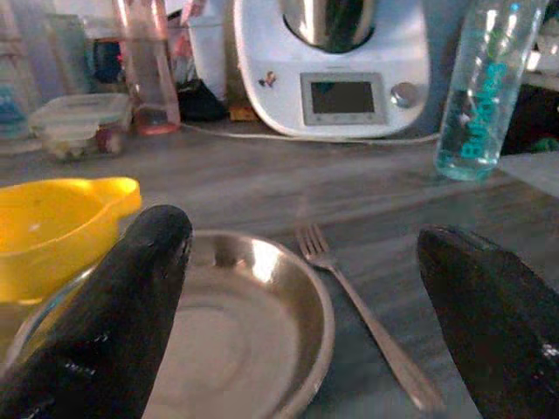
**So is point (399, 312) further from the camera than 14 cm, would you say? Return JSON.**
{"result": true}

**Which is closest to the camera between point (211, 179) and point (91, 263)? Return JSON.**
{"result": "point (91, 263)"}

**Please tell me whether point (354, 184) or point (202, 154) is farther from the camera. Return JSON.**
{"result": "point (202, 154)"}

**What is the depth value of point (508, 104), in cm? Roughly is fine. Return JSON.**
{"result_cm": 37}

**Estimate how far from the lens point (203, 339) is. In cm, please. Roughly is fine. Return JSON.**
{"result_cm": 21}

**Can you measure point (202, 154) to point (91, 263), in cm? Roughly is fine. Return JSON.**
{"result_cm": 28}

